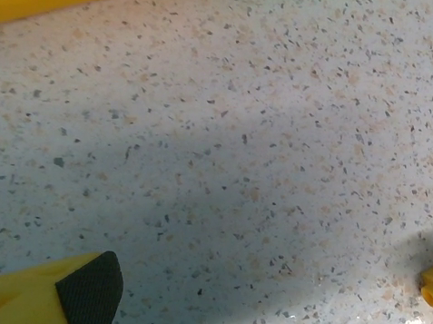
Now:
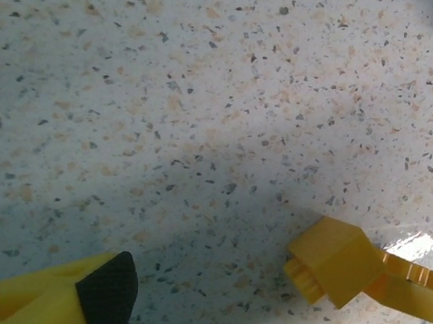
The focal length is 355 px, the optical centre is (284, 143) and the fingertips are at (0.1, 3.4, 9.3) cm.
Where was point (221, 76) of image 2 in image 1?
[390, 137]
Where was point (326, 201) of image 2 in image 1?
out of view
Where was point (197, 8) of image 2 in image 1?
[380, 86]
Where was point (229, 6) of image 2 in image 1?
[400, 89]
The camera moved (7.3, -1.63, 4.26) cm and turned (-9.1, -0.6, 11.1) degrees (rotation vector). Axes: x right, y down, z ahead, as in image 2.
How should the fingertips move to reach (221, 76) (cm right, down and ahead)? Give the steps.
In image 1: (390, 137)
Lens distortion: small
With the camera's turn undone = (390, 137) rotated by (9.1, 0.6, -11.1) degrees = (387, 59)
Shift in x = 387 - 221 = 166 px
Pixels from centre = 387 - 284 = 103 px
Depth = (focal length × move right - pixels from centre × move ahead) / shift = (355 × 7.3 - 103 × 4.26) / 166 = (2591.5 - 438.78) / 166 = 2152.72 / 166 = 13.0 cm
Right of the camera = (x - centre x) × depth / focal length = (221 - 284) × 13.0 / 355 = -2.3 cm
Down from the camera = (y - centre y) × depth / focal length = (76 - 143) × 13.0 / 355 = -2.5 cm
From the fingertips = (right, down, depth) - fingertips = (-2.3, -2.5, 13.0) - (0.1, 3.4, 9.3) = (-2.4, -5.9, 3.7) cm
Between the fingers? no
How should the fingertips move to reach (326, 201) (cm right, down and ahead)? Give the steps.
In image 1: out of view, so can't triangulate
Depth ≈ 13.3 cm
Right of the camera = (x - centre x) × depth / focal length = (326 - 284) × 13.3 / 355 = 1.6 cm
Down from the camera = (y - centre y) × depth / focal length = (201 - 143) × 13.3 / 355 = 2.2 cm
From the fingertips = (right, down, depth) - fingertips = (1.6, 2.2, 13.3) - (0.1, 3.4, 9.3) = (1.5, -1.2, 4.0) cm
Between the fingers? no
